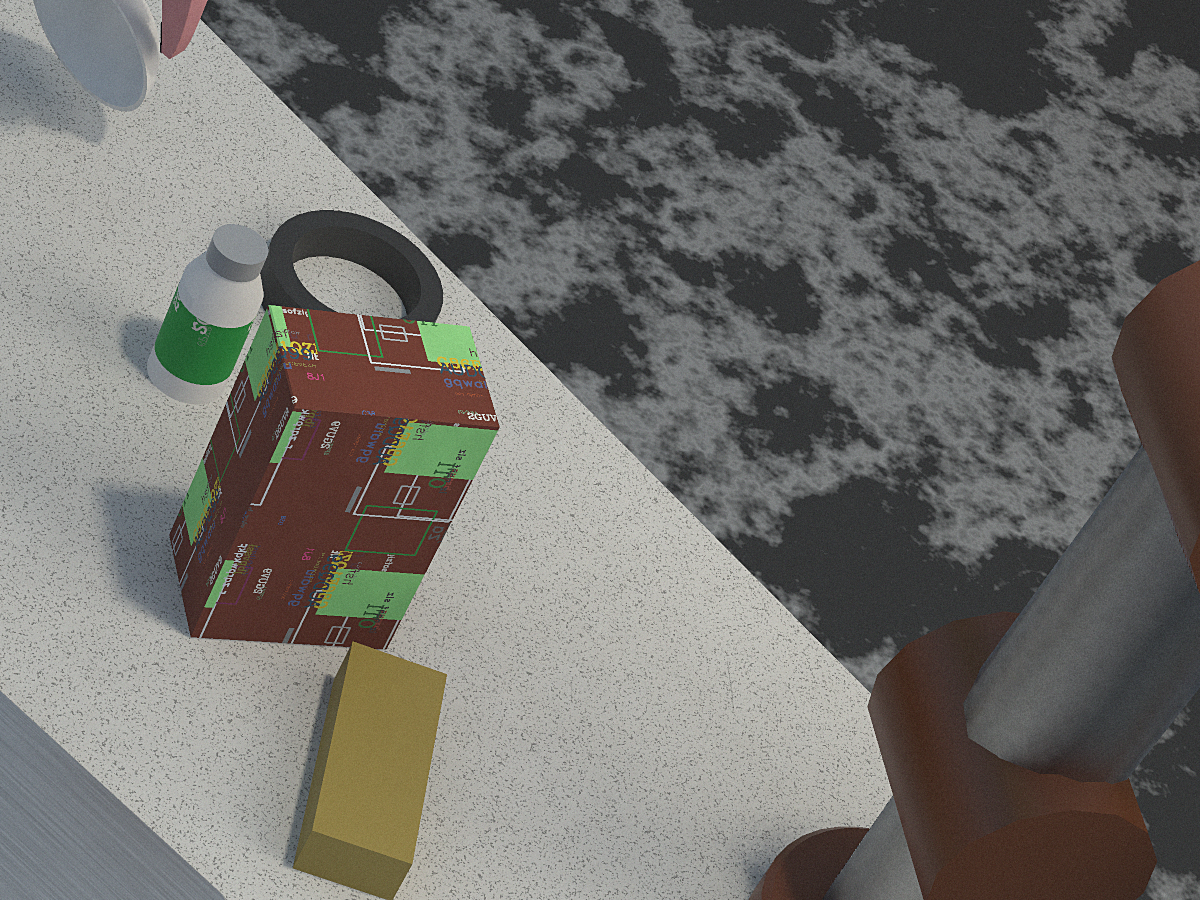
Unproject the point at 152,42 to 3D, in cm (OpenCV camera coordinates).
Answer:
(-24.7, -22.4, 187.5)

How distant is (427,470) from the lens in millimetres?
1648

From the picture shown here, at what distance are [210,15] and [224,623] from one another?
165.6cm

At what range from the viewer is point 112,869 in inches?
61.59

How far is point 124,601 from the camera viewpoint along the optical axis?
1700 millimetres

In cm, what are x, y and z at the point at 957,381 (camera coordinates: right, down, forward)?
(34.7, -6.7, 330.6)

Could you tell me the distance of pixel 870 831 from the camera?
1648 millimetres

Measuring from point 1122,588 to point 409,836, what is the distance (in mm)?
370

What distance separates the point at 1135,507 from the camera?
1469 mm

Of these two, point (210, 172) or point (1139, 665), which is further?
point (210, 172)

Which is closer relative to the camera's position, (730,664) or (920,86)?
(730,664)

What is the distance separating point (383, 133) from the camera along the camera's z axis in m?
3.237

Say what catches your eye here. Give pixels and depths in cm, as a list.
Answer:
- block [371, 772]: 164.1 cm

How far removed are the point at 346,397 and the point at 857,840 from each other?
1.165 ft

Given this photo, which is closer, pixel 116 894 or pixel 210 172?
pixel 116 894

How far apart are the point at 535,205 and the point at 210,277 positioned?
149.4 cm

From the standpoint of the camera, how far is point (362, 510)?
65.29 inches

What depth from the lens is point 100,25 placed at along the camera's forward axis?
193.5cm
